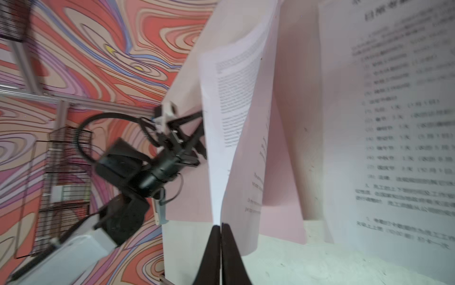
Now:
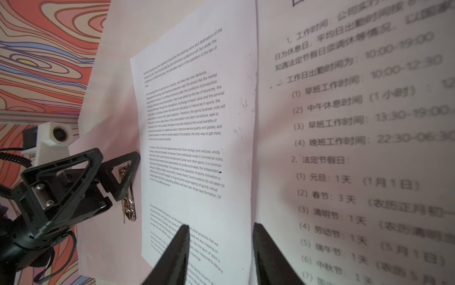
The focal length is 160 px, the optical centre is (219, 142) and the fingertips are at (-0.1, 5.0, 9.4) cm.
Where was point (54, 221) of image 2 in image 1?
[185, 150]
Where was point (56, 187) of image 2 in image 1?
[183, 133]
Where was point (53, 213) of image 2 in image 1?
[184, 145]
